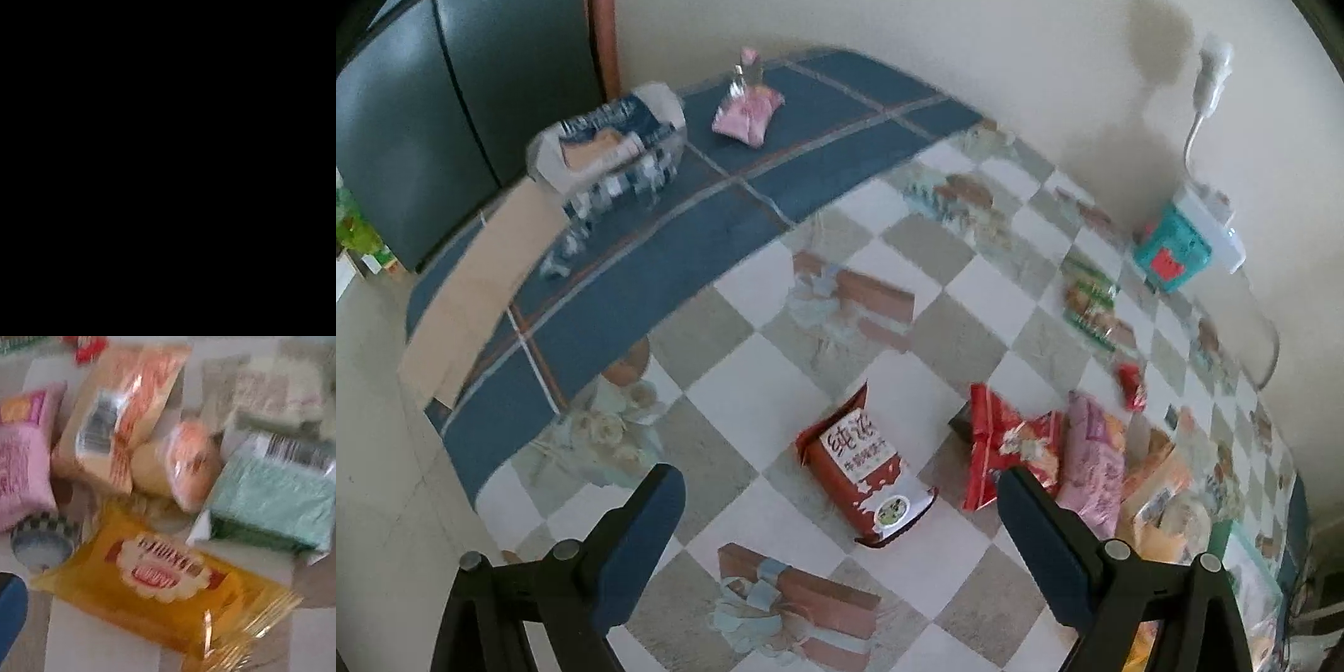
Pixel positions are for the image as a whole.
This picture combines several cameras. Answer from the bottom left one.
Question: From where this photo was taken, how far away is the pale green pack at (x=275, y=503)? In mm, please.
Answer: 177 mm

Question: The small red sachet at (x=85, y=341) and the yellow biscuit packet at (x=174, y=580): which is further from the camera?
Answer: The small red sachet

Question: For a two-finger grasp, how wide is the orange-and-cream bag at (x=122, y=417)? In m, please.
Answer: 0.048 m

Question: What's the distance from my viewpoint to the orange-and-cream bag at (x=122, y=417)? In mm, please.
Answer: 205 mm

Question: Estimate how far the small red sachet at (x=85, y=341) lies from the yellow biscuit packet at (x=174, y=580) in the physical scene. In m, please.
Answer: 0.198 m

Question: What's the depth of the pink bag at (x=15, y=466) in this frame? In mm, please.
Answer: 201 mm

